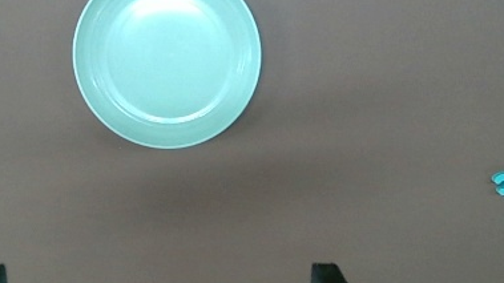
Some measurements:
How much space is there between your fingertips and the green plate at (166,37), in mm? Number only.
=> 400
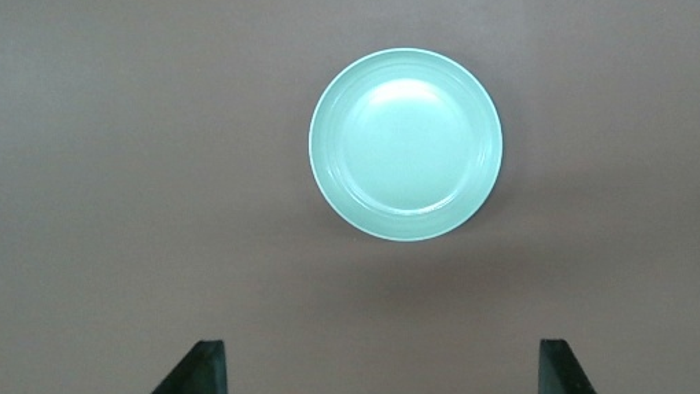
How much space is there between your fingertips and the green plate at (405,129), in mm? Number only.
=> 398
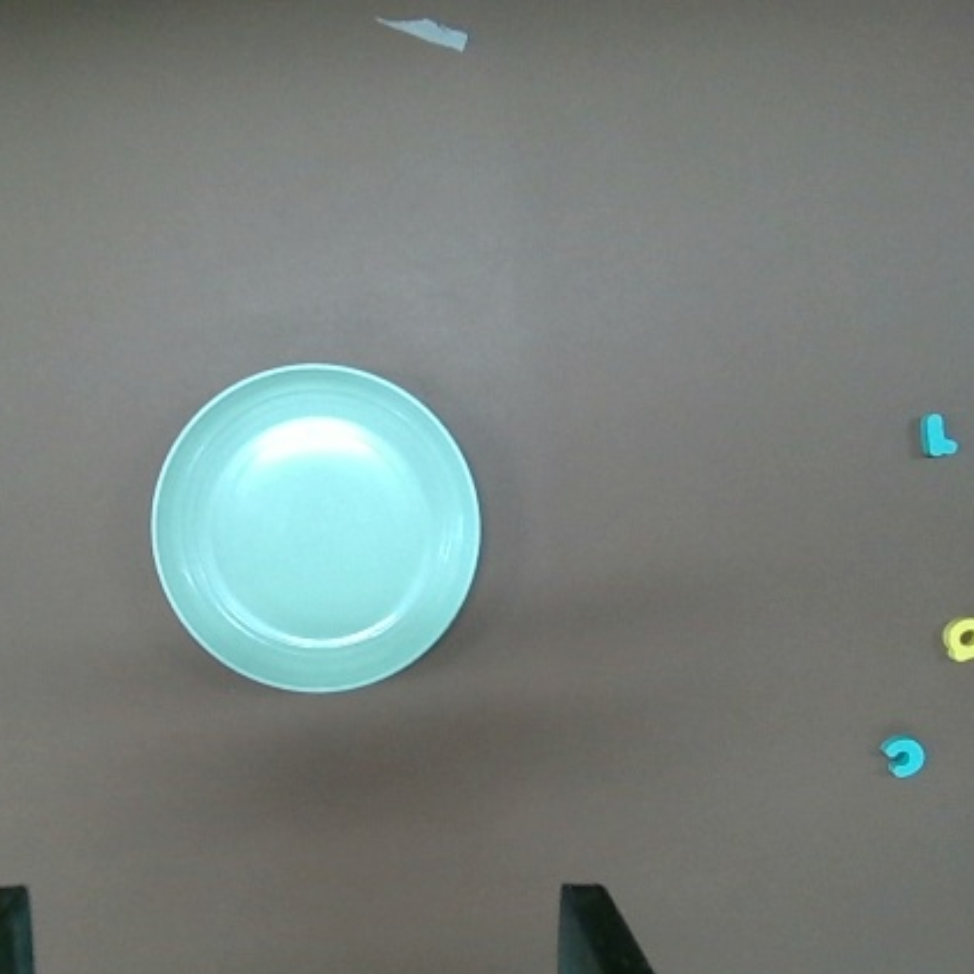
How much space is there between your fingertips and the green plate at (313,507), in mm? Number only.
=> 397
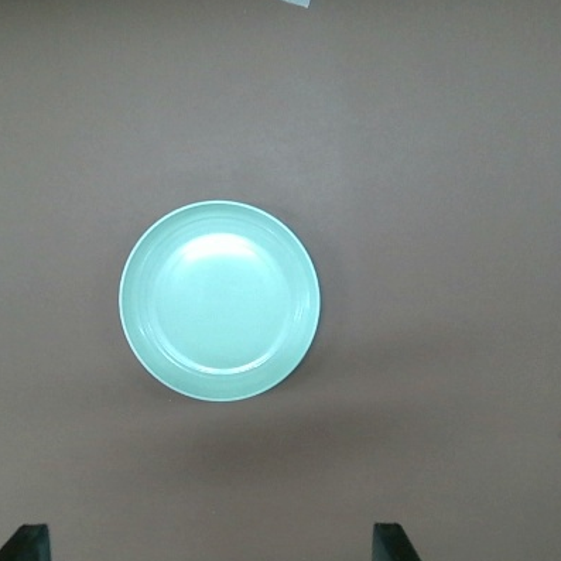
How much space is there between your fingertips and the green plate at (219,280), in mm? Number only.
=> 399
